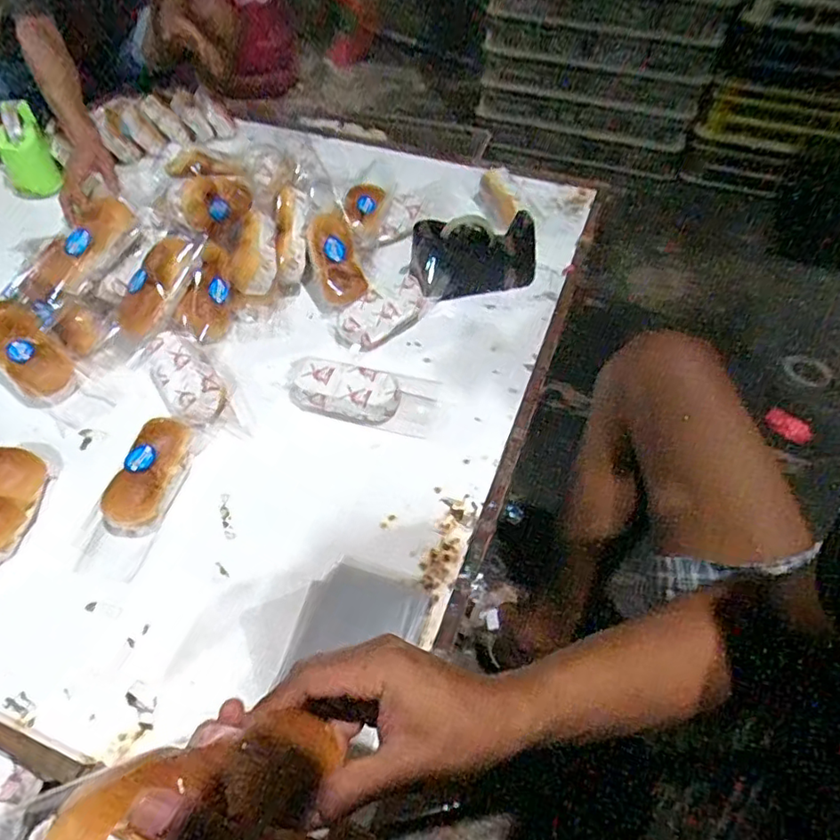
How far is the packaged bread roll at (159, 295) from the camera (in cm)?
82.8
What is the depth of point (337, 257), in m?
0.89
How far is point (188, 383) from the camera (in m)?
0.77
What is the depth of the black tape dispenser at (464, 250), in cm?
95.4
